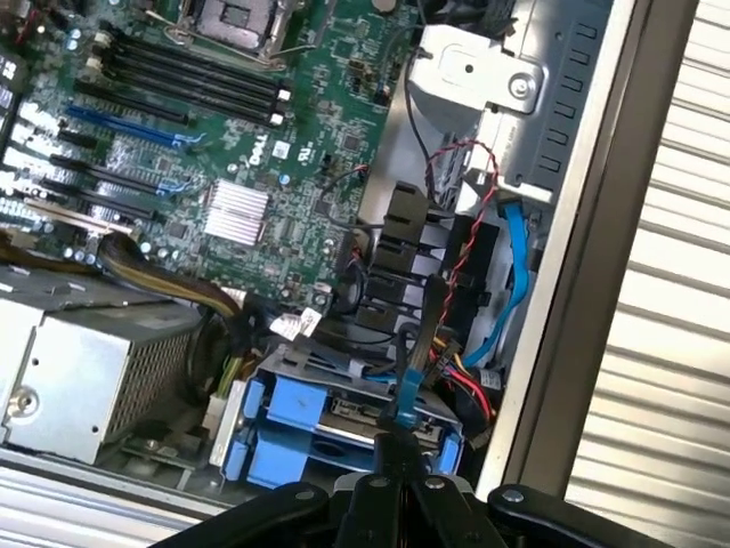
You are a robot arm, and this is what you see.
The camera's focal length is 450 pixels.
Query: Please give distance of the green motherboard at (319, 171) from the spot at (530, 200).
Result: Approx. 7.2 inches.
Query: What is the depth separation between the disk at (299, 408) and the green motherboard at (319, 171), the farther of the two?
Result: Approx. 5.5 inches.
Query: Say the depth of the finned heatsink at (237, 212).
Result: Approx. 14.2 inches.
Query: Is it the white Dell logo at (261, 148) or the spot at (530, 200) that's closer to the camera?
Result: The spot at (530, 200).
Query: From where this photo was taken, how far away is the spot at (264, 273)?
Result: Approx. 14.5 inches.
Query: Estimate the camera's range to the spot at (330, 407).
Result: Approx. 9.4 inches.
Query: Let me know the depth of the spot at (43, 77).
Result: Approx. 14.2 inches.
